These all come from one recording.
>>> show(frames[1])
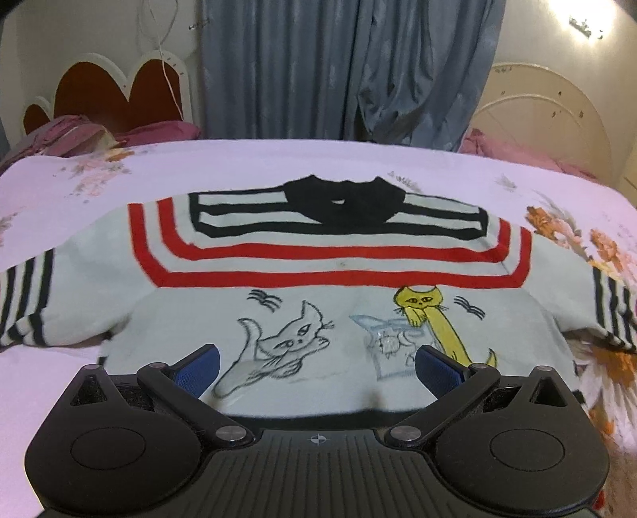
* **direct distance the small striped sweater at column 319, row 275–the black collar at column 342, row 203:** 4.8 in.
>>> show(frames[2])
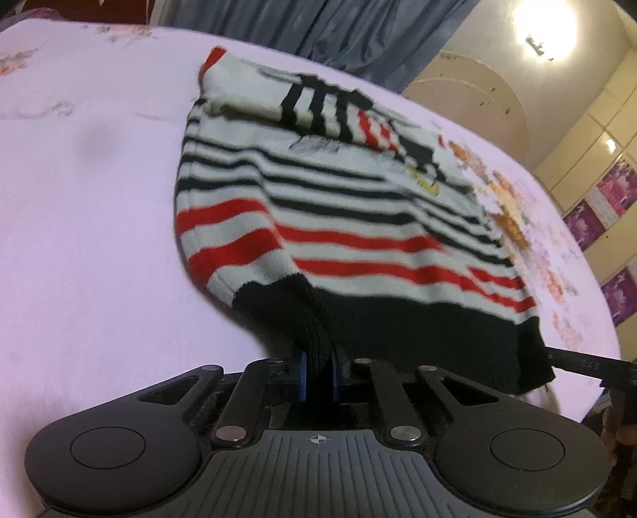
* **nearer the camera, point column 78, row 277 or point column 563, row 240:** Point column 78, row 277.
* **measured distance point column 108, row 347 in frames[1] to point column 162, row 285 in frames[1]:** 3.1 in.
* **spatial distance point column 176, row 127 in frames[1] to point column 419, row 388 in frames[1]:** 64.6 in.
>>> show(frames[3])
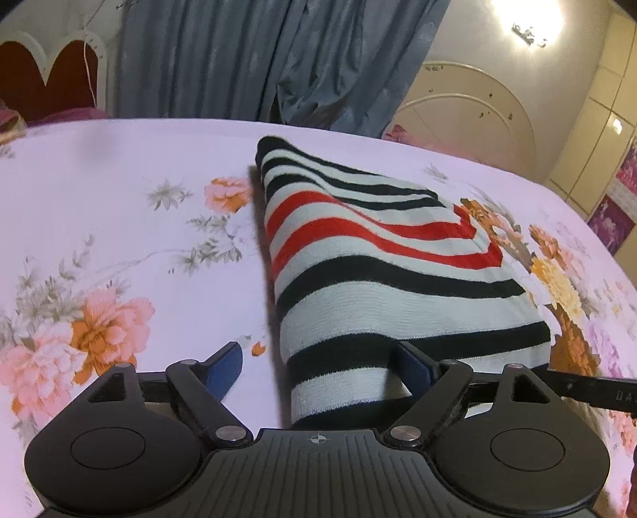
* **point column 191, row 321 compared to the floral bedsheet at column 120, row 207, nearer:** Point column 191, row 321.
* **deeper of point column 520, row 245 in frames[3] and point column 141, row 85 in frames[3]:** Point column 141, row 85 in frames[3].
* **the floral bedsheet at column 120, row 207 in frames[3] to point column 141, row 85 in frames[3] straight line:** 50.9 in.
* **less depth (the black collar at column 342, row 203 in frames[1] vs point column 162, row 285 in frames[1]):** Point column 162, row 285 in frames[1].
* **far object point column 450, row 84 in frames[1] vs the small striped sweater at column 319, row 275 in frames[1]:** Point column 450, row 84 in frames[1].
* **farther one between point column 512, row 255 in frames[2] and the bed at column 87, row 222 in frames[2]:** Point column 512, row 255 in frames[2].
